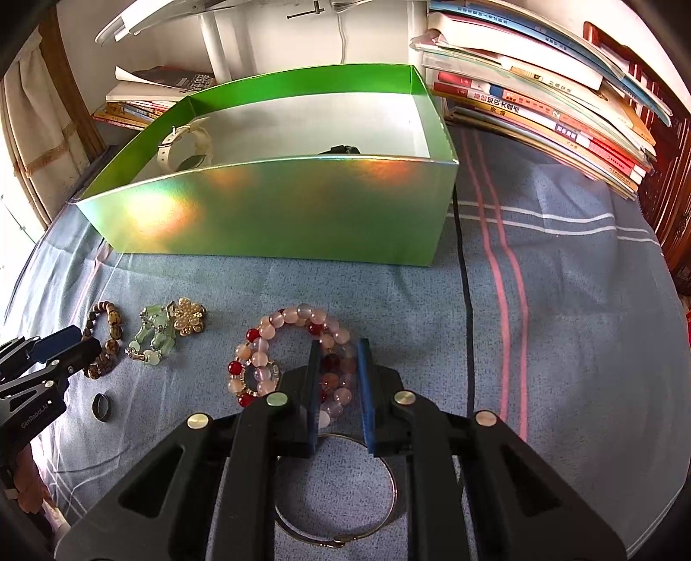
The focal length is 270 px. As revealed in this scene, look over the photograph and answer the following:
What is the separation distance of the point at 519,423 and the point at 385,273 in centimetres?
11.5

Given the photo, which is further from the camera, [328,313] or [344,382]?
[328,313]

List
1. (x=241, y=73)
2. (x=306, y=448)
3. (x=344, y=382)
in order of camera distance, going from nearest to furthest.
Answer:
(x=306, y=448) < (x=344, y=382) < (x=241, y=73)

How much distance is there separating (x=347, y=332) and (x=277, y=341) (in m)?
0.039

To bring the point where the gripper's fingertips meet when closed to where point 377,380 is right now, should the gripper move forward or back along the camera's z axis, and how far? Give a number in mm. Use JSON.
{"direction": "back", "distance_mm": 40}

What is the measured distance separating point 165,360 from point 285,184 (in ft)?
0.420

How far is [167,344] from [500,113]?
38.1cm

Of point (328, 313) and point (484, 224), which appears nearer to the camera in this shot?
point (328, 313)

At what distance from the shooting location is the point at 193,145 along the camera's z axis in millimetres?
222

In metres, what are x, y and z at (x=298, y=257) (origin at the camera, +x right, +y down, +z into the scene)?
(-0.027, -0.014, 0.162)

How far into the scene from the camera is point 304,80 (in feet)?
0.734

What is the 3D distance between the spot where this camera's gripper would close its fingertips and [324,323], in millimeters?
18

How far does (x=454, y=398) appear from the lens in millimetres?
111

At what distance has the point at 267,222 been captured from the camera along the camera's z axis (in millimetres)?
137

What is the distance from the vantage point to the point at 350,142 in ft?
0.781

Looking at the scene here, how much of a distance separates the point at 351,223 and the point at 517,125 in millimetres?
251

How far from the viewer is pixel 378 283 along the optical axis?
0.498 ft

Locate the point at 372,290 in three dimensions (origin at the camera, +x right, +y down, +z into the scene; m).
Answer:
(0.017, 0.006, 0.150)

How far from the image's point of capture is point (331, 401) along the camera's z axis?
0.375ft

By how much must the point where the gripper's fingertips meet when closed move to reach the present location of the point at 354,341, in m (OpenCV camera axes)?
(0.005, -0.005, 0.005)

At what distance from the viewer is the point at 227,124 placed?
0.270 m

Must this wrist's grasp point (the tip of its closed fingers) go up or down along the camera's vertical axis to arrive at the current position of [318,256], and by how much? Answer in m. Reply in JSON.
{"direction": "up", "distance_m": 0.051}

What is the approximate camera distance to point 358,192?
11.2cm

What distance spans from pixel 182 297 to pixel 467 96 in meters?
0.344

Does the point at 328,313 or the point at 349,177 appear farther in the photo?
the point at 328,313

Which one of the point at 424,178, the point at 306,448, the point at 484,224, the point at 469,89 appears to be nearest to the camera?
the point at 306,448

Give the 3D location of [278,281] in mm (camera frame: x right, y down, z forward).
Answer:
(-38, 0, 159)
